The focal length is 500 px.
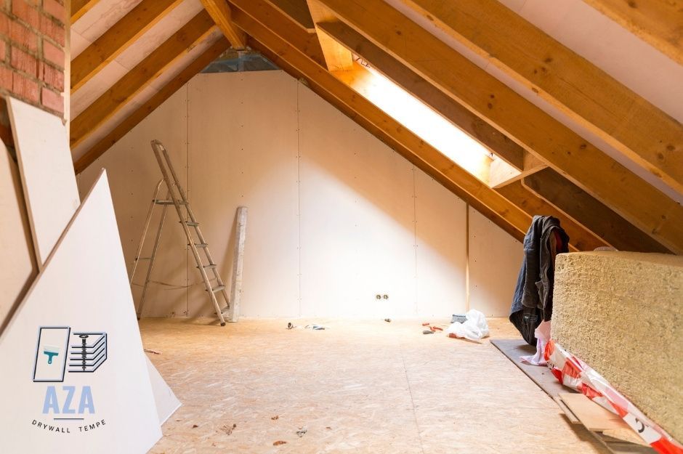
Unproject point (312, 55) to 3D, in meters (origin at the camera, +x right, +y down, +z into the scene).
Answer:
(-0.23, -1.35, 3.93)

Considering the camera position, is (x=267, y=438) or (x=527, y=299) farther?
(x=527, y=299)

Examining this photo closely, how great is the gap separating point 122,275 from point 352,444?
1181 millimetres

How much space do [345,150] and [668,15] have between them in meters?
4.12

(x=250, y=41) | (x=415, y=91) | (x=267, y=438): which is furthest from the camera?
(x=250, y=41)

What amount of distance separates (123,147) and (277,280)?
2.22 m

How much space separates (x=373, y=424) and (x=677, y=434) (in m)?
1.21

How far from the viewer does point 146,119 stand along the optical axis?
5430mm

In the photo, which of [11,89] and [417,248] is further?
[417,248]

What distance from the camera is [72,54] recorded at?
3.48 metres

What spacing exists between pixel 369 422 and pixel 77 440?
1240 mm

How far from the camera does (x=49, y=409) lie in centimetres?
158

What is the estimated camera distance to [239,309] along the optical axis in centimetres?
522

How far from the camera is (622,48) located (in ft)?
5.64

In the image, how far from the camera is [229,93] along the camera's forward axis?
5.43 meters

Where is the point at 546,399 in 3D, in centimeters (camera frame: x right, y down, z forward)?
(108, 91, 264)

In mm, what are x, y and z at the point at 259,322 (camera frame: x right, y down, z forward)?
(-836, 965, 5066)

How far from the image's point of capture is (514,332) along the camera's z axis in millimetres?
4430

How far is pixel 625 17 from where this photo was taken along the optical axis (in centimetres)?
133

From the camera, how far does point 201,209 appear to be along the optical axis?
5.39 m

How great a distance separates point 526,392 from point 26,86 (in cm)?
275

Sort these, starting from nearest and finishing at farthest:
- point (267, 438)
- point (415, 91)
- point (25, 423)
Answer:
point (25, 423), point (267, 438), point (415, 91)

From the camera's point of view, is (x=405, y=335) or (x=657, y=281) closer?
(x=657, y=281)
